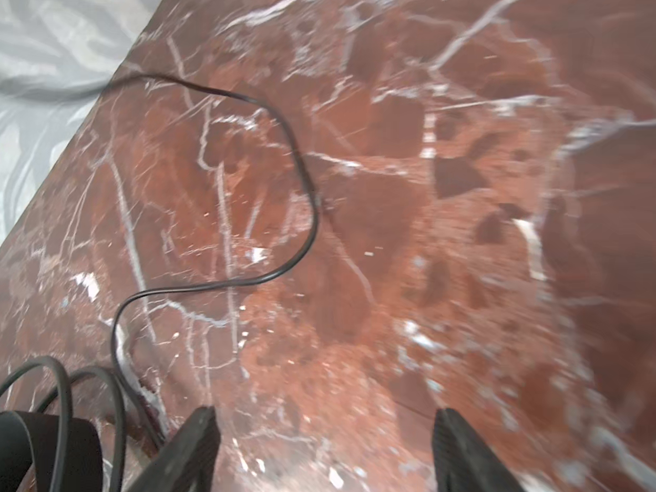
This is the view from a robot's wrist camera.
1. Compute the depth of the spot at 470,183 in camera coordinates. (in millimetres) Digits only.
183
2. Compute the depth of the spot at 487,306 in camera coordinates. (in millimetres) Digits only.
162
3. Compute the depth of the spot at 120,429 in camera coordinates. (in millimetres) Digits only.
215
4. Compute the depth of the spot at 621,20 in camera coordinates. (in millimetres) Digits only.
171
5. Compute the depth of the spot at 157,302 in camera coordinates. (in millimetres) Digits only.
266
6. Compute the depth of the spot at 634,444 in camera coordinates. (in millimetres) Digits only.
129
